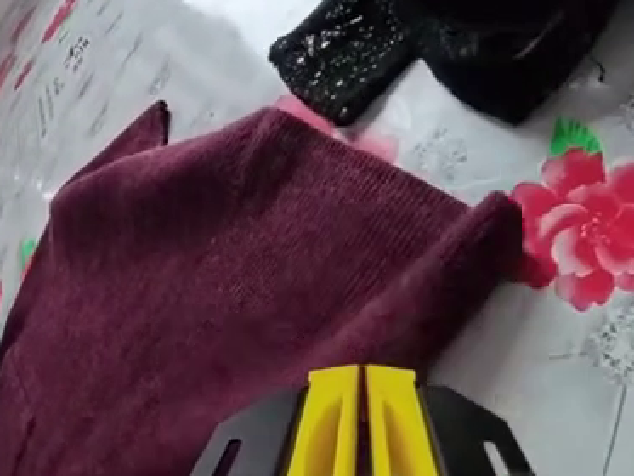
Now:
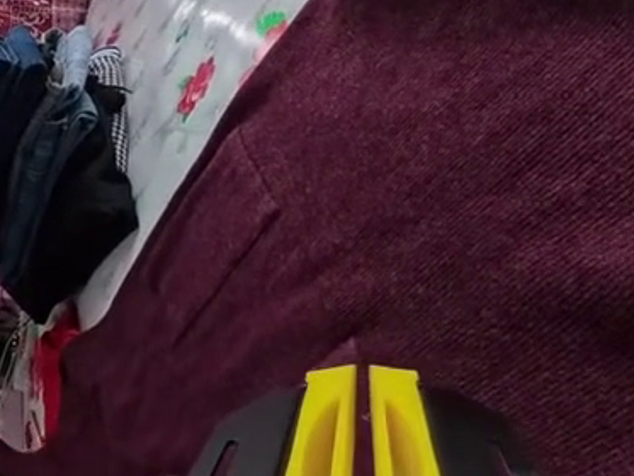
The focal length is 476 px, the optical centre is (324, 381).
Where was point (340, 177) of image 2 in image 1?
[60, 390]
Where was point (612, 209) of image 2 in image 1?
[180, 395]
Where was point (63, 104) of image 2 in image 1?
out of view
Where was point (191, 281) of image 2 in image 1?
out of view
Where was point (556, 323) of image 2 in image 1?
out of view
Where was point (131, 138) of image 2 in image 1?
out of view
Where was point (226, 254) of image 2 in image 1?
[11, 454]
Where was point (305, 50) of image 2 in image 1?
[41, 282]
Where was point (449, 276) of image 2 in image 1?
[112, 459]
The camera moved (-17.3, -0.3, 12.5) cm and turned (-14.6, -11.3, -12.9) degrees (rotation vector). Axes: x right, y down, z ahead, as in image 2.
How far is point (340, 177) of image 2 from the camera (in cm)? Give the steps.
Match in image 1: (60, 390)
Lens distortion: too large to triangulate
Estimated depth ≈ 34.1 cm
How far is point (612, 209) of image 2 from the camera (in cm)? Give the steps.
Match in image 1: (180, 395)
Lens distortion: too large to triangulate
Estimated depth ≈ 20.8 cm
